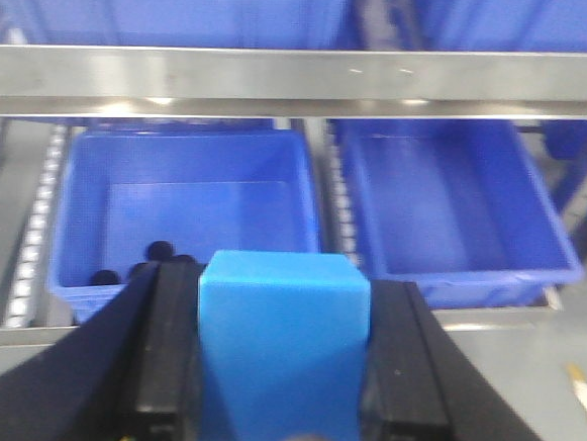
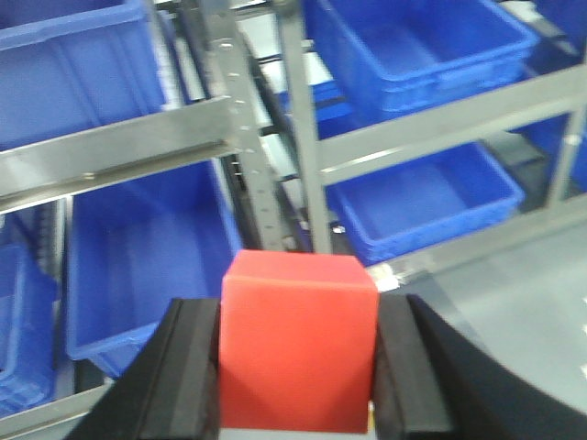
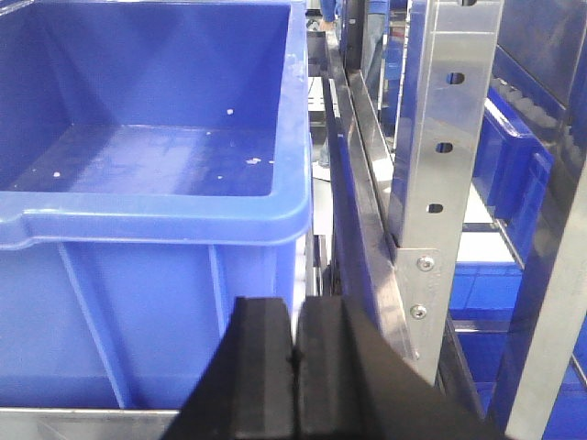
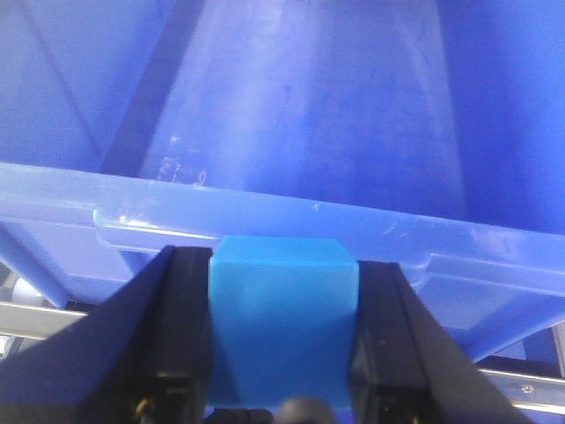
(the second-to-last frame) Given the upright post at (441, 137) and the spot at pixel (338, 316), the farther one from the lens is the upright post at (441, 137).
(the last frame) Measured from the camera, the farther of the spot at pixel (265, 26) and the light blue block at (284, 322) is the spot at pixel (265, 26).
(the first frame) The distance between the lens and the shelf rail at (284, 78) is 52.4 centimetres.
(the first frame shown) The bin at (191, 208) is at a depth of 96.9 centimetres.
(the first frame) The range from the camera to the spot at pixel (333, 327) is 9.8 centimetres.
